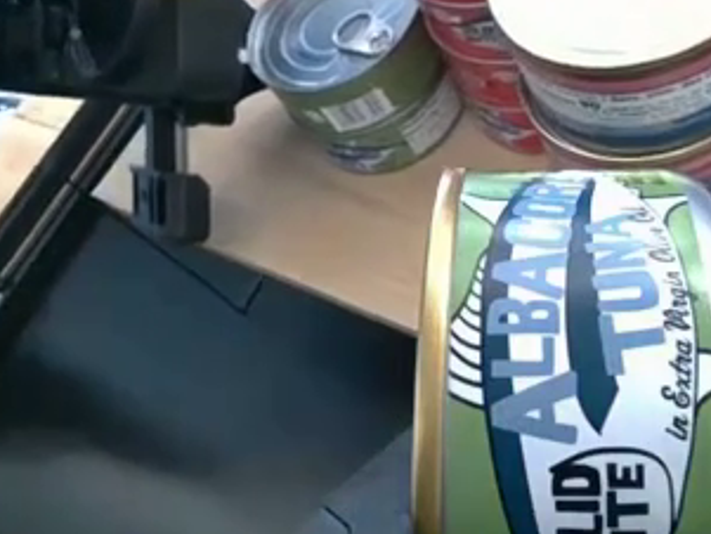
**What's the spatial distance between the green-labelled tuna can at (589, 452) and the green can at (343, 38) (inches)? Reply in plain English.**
About 11.9 inches, straight-line.

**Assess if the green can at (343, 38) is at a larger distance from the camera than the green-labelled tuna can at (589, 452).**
yes

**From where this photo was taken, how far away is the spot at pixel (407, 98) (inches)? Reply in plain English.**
About 13.8 inches from the camera.

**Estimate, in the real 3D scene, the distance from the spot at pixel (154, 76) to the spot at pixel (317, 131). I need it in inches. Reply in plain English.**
The distance is about 2.8 inches.

